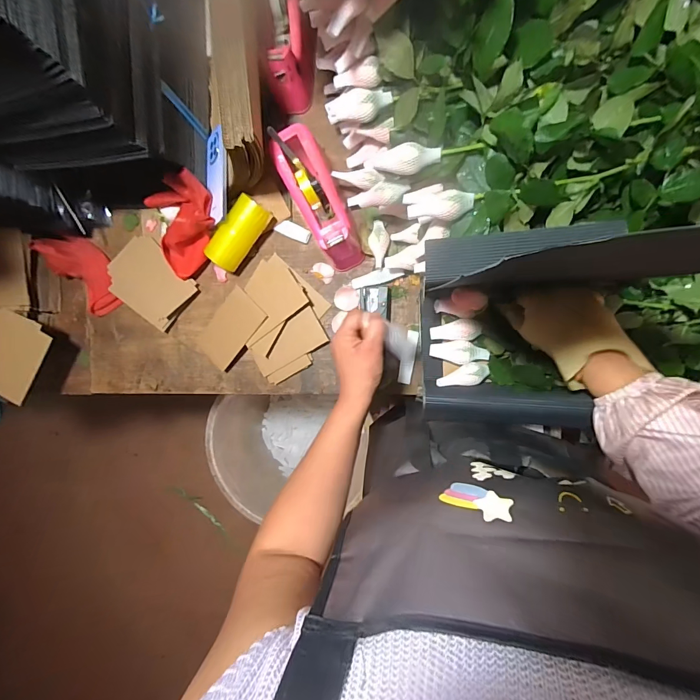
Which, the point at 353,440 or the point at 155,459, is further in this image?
the point at 155,459

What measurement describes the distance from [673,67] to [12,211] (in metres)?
1.009

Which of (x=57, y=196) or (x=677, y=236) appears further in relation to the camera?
(x=57, y=196)

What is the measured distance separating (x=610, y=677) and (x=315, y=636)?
5.82 inches

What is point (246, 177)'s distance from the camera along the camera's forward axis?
0.539 m

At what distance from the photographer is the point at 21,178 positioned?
517mm

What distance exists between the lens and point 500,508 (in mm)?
241

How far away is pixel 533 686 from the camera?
0.169 metres

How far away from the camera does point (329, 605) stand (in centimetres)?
22.3

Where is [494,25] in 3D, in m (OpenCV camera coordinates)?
(0.160, -0.358, 0.396)

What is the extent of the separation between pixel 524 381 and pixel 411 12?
479mm

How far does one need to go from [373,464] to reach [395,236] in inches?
14.18

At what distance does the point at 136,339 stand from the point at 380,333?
498 millimetres

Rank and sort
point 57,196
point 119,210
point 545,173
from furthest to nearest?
point 119,210 → point 57,196 → point 545,173

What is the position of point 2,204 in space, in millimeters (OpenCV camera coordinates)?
(-639, -267, 661)

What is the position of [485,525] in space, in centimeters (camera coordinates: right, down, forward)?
(8.8, 11.4, 23.3)

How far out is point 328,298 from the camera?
2.086 ft

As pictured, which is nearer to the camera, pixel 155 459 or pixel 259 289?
pixel 259 289

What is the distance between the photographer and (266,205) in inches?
25.58

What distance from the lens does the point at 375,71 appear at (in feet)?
1.568

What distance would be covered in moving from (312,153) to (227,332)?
326 mm

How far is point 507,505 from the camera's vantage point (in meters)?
0.242

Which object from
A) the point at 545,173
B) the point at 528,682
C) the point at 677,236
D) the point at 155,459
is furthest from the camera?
the point at 155,459
